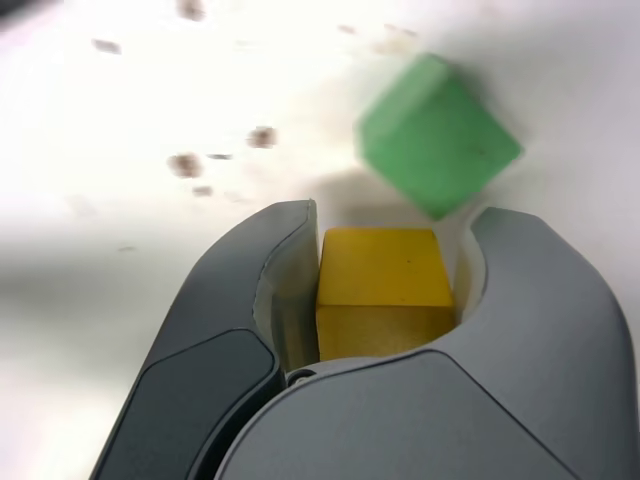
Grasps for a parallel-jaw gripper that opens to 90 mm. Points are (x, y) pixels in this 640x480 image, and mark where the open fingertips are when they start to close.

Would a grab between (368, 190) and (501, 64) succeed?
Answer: Yes

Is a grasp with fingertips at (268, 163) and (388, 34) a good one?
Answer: No

